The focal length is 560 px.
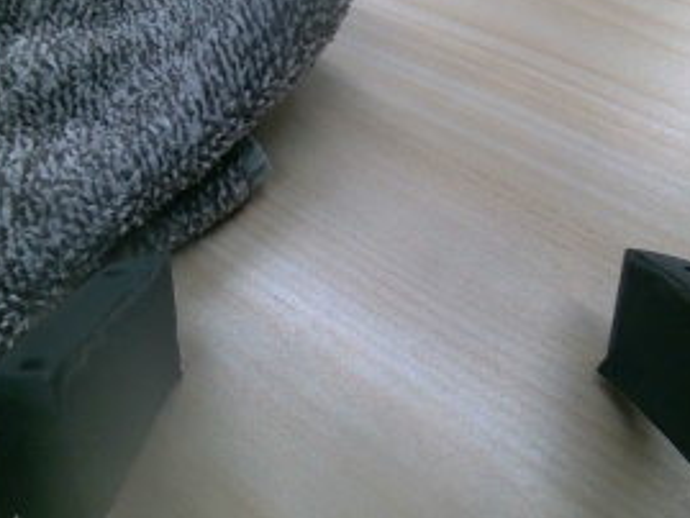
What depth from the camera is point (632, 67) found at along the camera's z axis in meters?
0.14

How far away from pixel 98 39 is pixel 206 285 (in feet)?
0.18

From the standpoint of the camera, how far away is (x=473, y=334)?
0.347 feet

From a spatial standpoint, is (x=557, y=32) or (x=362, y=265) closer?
(x=362, y=265)

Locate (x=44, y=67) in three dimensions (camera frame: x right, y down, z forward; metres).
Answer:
(-0.059, -0.038, 0.109)

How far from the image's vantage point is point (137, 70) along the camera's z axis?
111 millimetres

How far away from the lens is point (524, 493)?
0.09 meters

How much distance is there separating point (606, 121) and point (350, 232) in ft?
0.22

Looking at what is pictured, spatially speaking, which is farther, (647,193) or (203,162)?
(647,193)

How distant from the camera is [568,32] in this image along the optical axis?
0.14m

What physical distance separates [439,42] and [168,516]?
123mm

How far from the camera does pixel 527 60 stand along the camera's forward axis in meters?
0.14

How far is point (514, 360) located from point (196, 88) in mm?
77

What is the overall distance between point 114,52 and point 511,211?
3.50 inches

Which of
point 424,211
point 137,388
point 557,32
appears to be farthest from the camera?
point 557,32

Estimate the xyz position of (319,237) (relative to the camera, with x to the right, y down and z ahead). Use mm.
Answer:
(-5, -5, 116)

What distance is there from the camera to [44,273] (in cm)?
9.3

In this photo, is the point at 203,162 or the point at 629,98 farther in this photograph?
the point at 629,98

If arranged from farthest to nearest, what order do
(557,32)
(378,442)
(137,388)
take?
(557,32) → (378,442) → (137,388)

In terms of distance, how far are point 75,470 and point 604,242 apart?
0.10 meters

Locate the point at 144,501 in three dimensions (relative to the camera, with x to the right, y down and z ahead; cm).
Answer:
(-3.3, 4.0, 9.2)

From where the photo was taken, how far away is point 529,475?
0.09 metres

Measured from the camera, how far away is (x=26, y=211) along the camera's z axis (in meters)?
0.09
